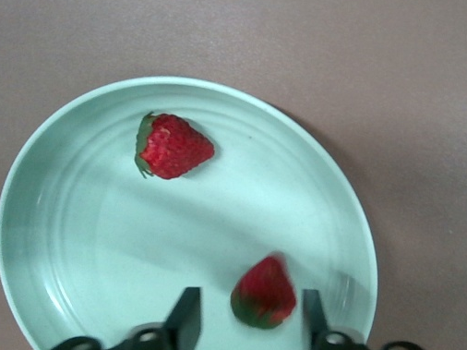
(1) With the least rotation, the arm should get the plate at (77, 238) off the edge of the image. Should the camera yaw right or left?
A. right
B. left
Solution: A
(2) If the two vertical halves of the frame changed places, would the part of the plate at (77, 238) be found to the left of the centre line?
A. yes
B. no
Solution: B
